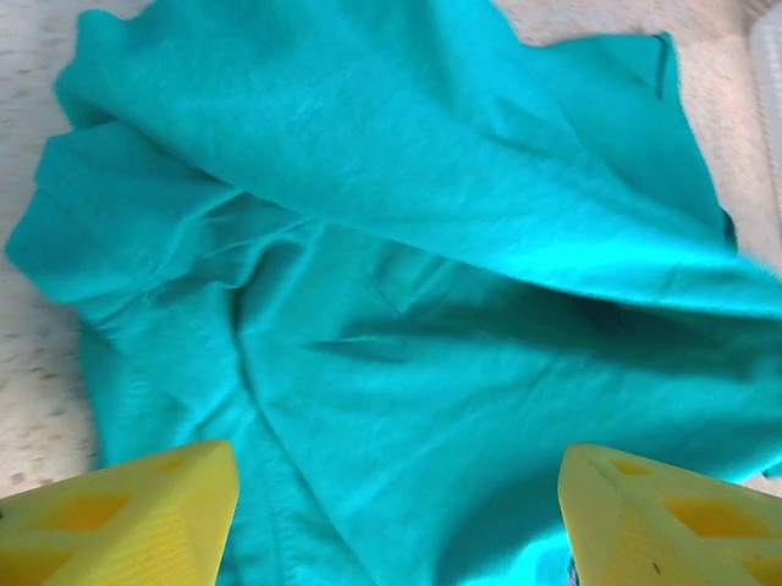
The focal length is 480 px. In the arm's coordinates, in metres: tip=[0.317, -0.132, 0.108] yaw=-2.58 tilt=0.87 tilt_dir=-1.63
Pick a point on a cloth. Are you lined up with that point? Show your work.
Cloth: pixel (302, 188)
Where the gripper would land if lowered vertically: (253, 432)
Gap right in the picture ≈ -0.004 m
Gap up in the picture ≈ 0.074 m
Picture right, in the arm's axes = (cos(yaw), sin(yaw)) = (cos(-2.58), sin(-2.58)) = (-0.846, -0.533)
Picture up, in the arm's axes = (-sin(yaw), cos(yaw)) = (0.533, -0.846)
Move = gap right × picture right + gap up × picture up = -0.004 × (-0.846, -0.533) + 0.074 × (0.533, -0.846) = (0.043, -0.060) m
Goal = tip + move = (0.317, -0.132) + (0.043, -0.060) = (0.360, -0.192) m
Distance to move = √(0.043² + (-0.060)²) = 0.074 m
Lined up (within 0.02 m)? 0.074 ≥ 0.02, so no
